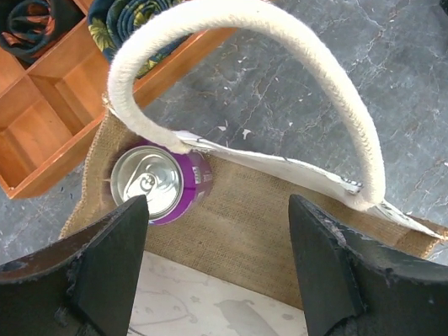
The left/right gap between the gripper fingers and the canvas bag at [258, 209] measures 4 cm right.
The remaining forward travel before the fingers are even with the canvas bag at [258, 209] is 9 cm.
